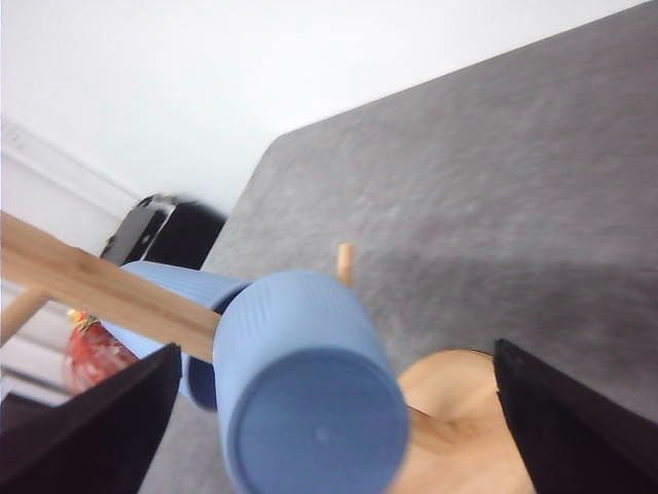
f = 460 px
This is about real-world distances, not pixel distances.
1. Determine the distance from the spot at x=613, y=305 to the spot at x=341, y=143. Reply in plain English.
The distance separating the spot at x=613, y=305 and the spot at x=341, y=143 is roughly 517 millimeters.
2. How far apart are the spot at x=391, y=342 and the spot at x=600, y=187 in real space, point to point? Reply in plain English.
The spot at x=391, y=342 and the spot at x=600, y=187 are 232 millimeters apart.
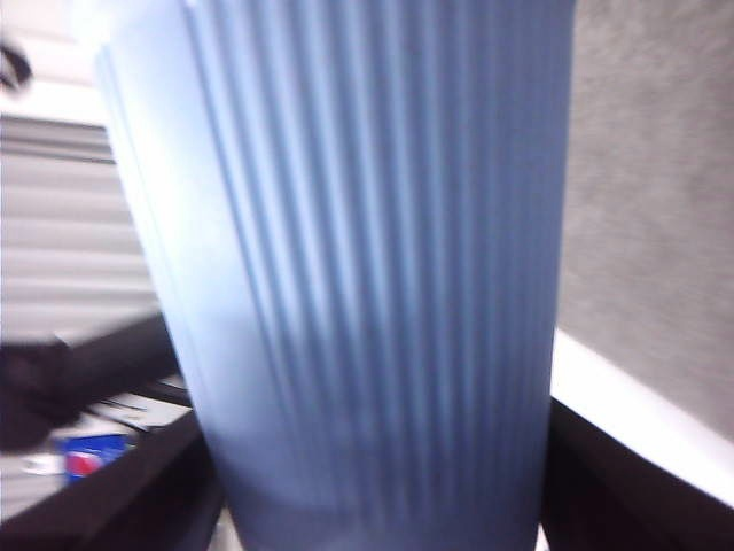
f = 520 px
3. Determine the distance from the spot at x=513, y=91 to the spot at x=255, y=343. Reply in plain English.
The distance separating the spot at x=513, y=91 and the spot at x=255, y=343 is roughly 47 millimeters.
4. How far apart are the spot at x=672, y=111 and the spot at x=638, y=341 in real space, point to point? Reply in plain English.
The spot at x=672, y=111 and the spot at x=638, y=341 are 111 millimeters apart.
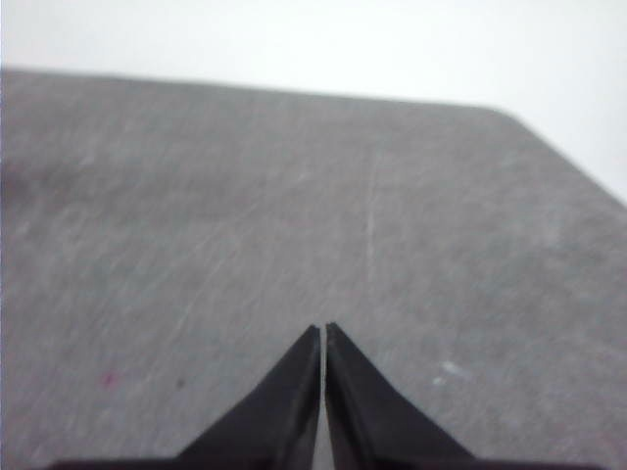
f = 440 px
5. Determine the distance from the spot at x=271, y=85 to the spot at x=33, y=435. Reply in plain English.
The distance separating the spot at x=271, y=85 and the spot at x=33, y=435 is roughly 580 millimeters.
6. How far apart are the spot at x=63, y=278 and the spot at x=27, y=98 in real space, point to point? Reply in plain English.
The spot at x=63, y=278 and the spot at x=27, y=98 are 371 millimeters apart.
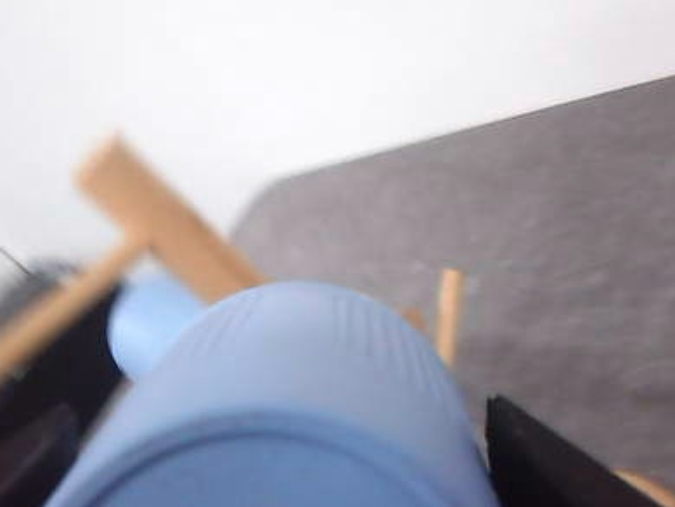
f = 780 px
7. Determine the distance from the spot at x=182, y=506 to the spot at x=582, y=37. Reply in plain English.
The distance separating the spot at x=182, y=506 and the spot at x=582, y=37 is roughly 700 millimeters.
8. How far apart are the spot at x=160, y=146 and the spot at x=25, y=63 in real space, point to point? Reply in plain English.
The spot at x=160, y=146 and the spot at x=25, y=63 are 255 millimeters apart.
